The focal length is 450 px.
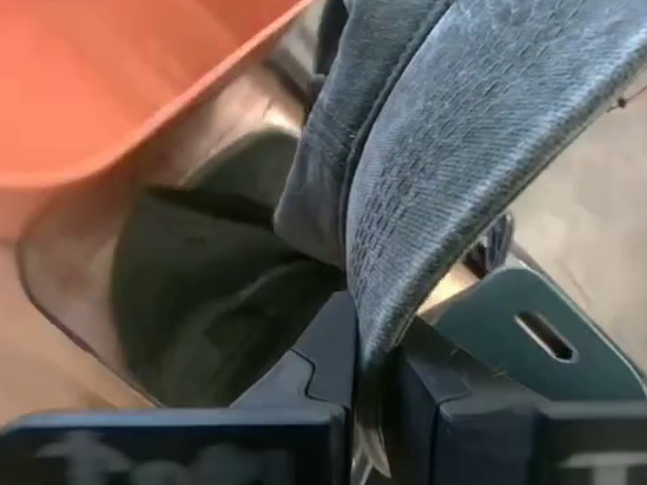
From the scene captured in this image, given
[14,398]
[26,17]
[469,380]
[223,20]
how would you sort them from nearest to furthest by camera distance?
[469,380], [14,398], [26,17], [223,20]

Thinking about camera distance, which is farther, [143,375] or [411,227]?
[143,375]

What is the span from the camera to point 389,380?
8.5 cm

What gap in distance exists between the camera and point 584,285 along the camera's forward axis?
213.5 centimetres

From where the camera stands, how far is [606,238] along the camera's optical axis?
240.2 cm

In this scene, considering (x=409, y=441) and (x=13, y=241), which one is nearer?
(x=409, y=441)

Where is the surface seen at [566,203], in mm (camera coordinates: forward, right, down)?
(2297, 1248, -199)

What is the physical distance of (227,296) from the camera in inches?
10.97

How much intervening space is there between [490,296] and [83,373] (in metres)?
0.25

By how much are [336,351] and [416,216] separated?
0.03 m

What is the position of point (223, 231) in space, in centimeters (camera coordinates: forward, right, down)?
(28.4, -6.3, -0.7)

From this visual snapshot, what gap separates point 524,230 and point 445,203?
214.4 centimetres

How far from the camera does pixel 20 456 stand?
0.116 feet

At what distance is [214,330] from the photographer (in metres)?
0.27

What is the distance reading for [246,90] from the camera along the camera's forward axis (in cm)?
37.8

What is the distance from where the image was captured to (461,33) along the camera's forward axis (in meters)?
0.09

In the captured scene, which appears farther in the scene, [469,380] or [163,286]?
[163,286]

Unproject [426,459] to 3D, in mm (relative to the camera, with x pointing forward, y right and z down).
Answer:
(67, 15, 32)

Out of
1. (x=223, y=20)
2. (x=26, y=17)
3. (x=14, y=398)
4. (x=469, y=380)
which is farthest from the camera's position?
(x=223, y=20)

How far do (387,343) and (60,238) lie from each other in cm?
25.3

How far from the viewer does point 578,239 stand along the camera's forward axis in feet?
7.37

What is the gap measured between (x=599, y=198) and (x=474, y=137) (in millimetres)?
2879

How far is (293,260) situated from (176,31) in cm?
20.4
